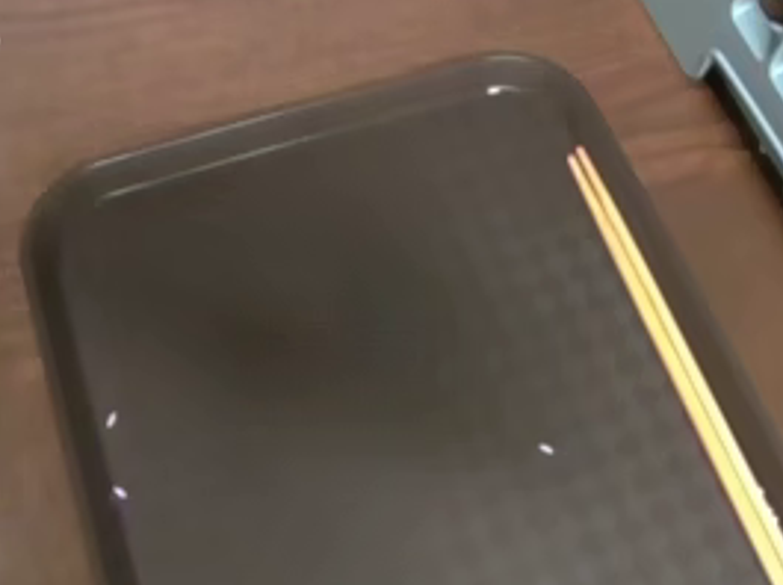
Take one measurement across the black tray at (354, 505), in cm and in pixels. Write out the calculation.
True size ≈ 30.2 cm
Edge pixels: (101, 566), (756, 410)
Apparent size = sqrt((756 - 101)^2 + (566 - 410)^2) = 673 px
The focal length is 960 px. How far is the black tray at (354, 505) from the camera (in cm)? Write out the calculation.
Distance = focal length * true size / apparent size = 960 * 30.2 / 673 = 43.1 cm
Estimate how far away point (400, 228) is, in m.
0.486
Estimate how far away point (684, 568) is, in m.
0.419
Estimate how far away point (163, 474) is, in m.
0.423
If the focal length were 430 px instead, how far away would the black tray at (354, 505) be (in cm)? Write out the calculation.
Distance = focal length * true size / apparent size = 430 * 30.2 / 673 = 19.3 cm
